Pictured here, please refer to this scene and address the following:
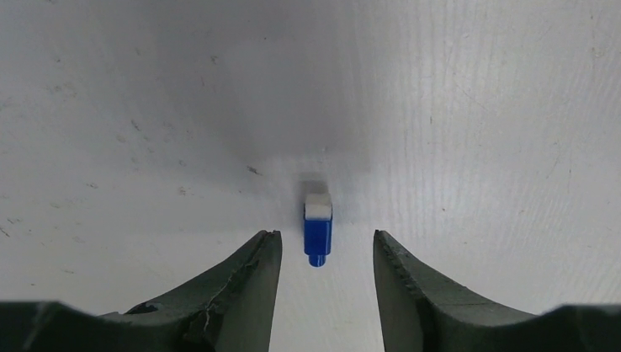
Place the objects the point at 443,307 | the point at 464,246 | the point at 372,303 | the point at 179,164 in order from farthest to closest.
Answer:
1. the point at 372,303
2. the point at 464,246
3. the point at 179,164
4. the point at 443,307

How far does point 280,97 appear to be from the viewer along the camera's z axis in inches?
5.40

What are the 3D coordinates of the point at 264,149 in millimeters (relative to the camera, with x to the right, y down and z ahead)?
(-19, -11, 152)

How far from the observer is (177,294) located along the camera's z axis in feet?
0.258

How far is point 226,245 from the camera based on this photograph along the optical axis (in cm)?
19.0

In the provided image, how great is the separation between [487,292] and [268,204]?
0.142 m

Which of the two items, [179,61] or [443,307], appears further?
[179,61]

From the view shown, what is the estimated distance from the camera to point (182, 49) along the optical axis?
12.8 centimetres

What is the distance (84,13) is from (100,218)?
0.098m

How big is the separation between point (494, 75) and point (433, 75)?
0.022m

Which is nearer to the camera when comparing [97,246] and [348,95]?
[348,95]

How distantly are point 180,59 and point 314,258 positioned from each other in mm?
105

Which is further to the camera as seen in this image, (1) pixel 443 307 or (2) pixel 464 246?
(2) pixel 464 246

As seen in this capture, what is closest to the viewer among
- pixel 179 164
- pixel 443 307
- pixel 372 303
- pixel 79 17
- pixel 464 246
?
pixel 443 307

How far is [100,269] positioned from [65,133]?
0.297 feet

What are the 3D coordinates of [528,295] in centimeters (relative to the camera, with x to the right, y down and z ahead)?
(13.1, 7.2, 21.0)

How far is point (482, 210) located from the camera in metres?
0.168

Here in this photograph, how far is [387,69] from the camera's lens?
0.421 ft

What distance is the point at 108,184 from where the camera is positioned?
167mm

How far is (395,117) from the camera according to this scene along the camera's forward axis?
0.459 ft

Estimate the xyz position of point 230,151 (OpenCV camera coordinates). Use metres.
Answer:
(-0.033, -0.010, 0.153)

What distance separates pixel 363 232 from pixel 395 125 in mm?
61

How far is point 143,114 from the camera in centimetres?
14.5
